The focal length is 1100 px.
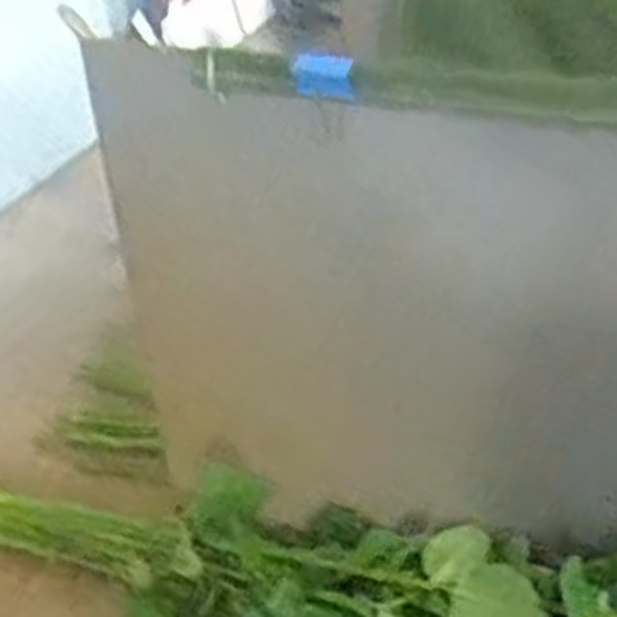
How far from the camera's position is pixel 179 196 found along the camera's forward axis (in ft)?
2.139

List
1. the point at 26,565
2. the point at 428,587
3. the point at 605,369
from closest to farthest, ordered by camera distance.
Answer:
1. the point at 605,369
2. the point at 428,587
3. the point at 26,565

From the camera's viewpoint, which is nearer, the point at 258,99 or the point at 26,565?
the point at 258,99

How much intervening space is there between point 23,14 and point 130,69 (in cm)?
120.8

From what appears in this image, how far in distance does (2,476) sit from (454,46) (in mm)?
538

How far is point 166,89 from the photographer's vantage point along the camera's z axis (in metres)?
0.597

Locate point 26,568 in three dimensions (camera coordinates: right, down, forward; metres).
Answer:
(-0.200, 0.186, 0.829)

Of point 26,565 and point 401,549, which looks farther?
point 26,565

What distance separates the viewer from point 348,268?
0.645 meters

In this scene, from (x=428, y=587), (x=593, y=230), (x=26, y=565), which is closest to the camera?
(x=593, y=230)

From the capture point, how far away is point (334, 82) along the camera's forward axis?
555mm

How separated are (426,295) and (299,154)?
114 mm

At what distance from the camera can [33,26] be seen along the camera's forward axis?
64.94 inches

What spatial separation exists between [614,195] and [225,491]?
0.329 metres

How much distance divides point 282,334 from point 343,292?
61mm

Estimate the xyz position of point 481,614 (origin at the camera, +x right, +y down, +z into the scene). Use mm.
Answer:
(105, 186, 670)

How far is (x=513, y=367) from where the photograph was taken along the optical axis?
659 millimetres

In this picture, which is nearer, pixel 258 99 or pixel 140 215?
pixel 258 99

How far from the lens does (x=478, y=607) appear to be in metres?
0.673

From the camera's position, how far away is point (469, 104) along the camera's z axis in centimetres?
54.4

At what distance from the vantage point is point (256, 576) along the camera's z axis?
75.3 centimetres

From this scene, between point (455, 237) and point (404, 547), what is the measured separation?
0.780 ft

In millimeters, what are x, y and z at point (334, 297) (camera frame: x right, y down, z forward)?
(16, -7, 669)
